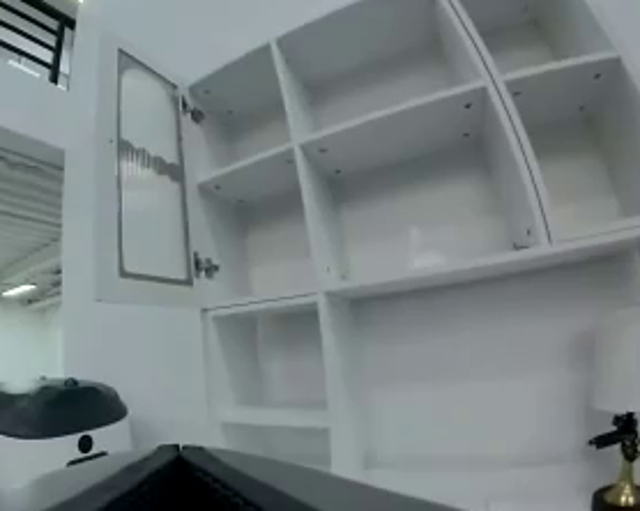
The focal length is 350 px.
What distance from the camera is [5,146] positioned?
4.612ft

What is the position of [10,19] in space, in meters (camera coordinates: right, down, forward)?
(-1.942, -1.780, 1.538)

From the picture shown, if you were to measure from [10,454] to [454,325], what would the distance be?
113.5 cm

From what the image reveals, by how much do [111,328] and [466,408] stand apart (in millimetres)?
1327

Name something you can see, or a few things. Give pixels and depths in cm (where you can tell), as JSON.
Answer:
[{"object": "white shelf", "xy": [452, 169], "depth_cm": 91.3}, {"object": "brass-footed lamp", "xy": [625, 440]}]

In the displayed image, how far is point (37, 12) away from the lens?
176.5cm

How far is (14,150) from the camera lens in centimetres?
147.7

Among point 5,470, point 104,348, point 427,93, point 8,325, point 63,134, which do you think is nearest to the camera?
point 5,470

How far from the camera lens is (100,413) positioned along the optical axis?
0.817m

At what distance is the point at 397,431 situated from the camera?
0.843 meters

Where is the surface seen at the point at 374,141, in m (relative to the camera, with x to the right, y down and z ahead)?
(0.130, -0.256, 0.825)

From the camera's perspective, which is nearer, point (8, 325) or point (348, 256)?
point (348, 256)

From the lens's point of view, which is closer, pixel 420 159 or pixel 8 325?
pixel 420 159

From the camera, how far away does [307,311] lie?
0.958 meters

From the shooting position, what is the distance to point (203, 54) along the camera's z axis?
1.275m

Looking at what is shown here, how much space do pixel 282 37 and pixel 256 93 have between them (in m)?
0.231

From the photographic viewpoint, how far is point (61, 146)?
5.329 feet

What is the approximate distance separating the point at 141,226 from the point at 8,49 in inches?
84.39
